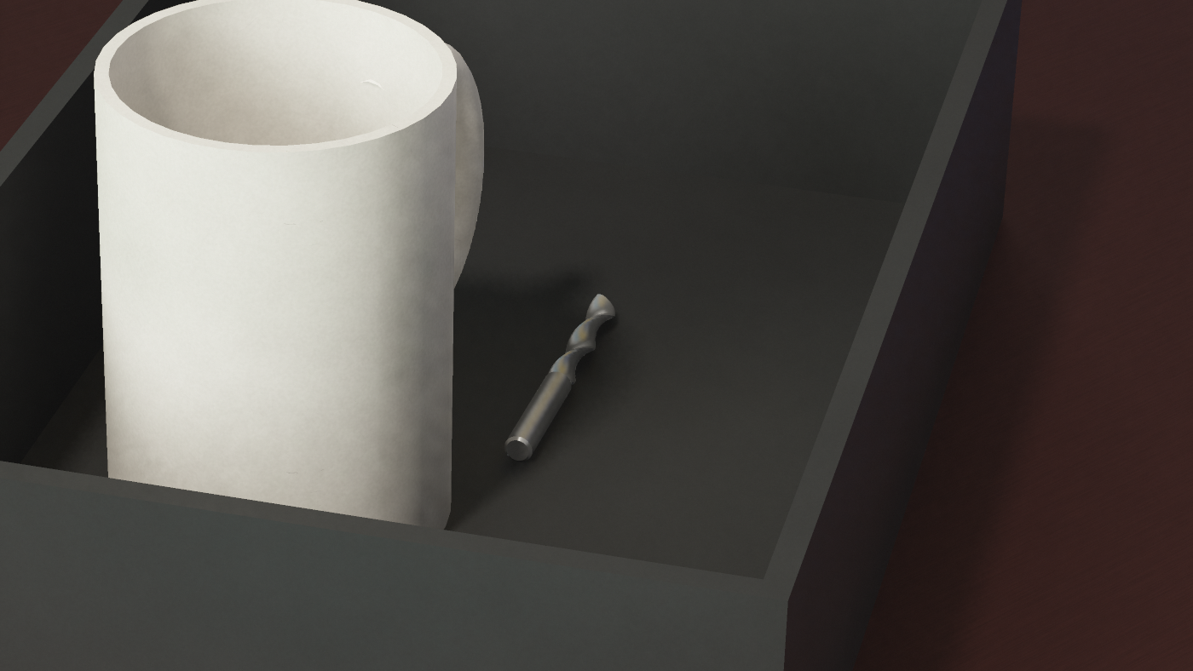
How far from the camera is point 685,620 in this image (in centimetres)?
75.8

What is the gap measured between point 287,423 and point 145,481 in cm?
4.0

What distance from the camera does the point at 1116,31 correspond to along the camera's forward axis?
1139mm

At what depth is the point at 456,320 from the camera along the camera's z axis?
3.221ft

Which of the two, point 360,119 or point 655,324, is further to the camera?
point 655,324

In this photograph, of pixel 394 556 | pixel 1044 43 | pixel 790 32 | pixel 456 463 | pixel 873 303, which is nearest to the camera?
pixel 394 556

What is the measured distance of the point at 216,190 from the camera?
83.0 centimetres

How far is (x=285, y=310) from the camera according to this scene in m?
0.842

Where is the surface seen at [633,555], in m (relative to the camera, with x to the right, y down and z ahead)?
(0.008, 0.048, 0.895)

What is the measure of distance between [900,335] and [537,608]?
0.437ft

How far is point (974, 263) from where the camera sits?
0.990 meters

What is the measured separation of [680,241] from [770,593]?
0.276m

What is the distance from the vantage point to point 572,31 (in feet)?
3.408

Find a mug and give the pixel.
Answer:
(285, 252)

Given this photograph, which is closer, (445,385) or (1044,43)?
(445,385)

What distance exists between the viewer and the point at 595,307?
0.980 m

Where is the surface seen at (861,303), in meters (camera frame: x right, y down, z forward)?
(0.064, -0.008, 0.995)

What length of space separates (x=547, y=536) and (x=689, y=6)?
183mm
